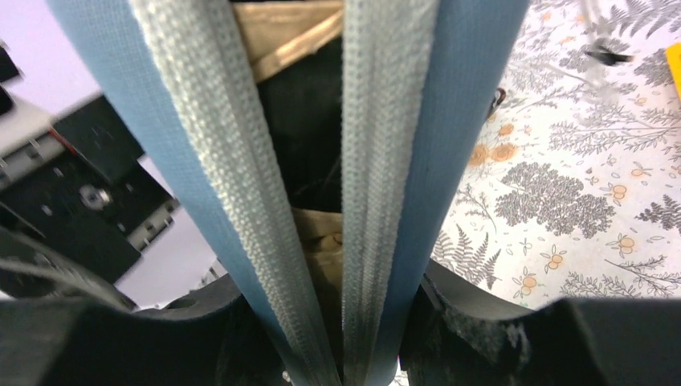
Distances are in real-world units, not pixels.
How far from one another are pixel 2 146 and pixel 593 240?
19.10 inches

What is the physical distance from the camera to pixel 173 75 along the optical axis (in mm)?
45

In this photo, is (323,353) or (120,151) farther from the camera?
(120,151)

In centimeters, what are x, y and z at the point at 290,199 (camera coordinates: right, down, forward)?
(-1.0, 0.1, 6.6)

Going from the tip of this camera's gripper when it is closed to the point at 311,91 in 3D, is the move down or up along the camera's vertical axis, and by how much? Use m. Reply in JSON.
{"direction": "up", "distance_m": 0.035}

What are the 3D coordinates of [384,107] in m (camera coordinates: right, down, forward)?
(0.006, -0.013, 0.049)

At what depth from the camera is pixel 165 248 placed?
2.376 ft

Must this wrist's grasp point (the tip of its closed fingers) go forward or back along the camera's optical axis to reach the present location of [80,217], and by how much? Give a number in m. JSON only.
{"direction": "forward", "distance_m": 0.076}

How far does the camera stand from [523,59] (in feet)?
1.75

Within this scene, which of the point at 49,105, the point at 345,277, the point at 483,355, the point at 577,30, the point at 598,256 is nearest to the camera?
the point at 483,355

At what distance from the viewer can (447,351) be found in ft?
0.21

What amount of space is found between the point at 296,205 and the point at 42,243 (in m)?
0.23

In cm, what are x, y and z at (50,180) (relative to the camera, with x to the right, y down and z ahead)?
(-18.7, -1.1, 21.9)

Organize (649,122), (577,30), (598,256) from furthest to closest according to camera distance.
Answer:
1. (577,30)
2. (649,122)
3. (598,256)

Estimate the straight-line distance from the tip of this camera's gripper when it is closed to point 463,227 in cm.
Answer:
33.5

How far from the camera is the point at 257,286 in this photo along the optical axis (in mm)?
73

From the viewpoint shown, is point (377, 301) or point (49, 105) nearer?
point (377, 301)

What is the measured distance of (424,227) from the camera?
67mm

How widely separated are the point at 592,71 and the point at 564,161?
0.14 m

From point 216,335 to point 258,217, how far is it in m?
0.02

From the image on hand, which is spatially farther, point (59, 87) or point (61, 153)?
point (59, 87)

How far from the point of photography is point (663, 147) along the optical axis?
1.148ft

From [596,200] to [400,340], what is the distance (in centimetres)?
36.6

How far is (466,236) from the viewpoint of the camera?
1.428 ft

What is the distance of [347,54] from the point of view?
0.154 feet

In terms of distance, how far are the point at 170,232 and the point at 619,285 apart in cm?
73.8

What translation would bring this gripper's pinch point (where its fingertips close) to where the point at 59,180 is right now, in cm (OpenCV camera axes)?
(-18.3, -2.9, 7.3)
